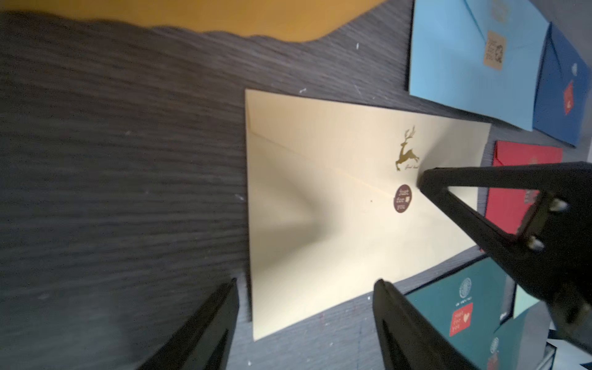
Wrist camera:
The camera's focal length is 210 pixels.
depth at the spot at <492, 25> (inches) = 6.6
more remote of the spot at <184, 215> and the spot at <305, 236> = spot at <305, 236>
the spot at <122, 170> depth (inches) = 2.8
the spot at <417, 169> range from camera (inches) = 5.7
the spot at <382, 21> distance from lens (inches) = 4.5
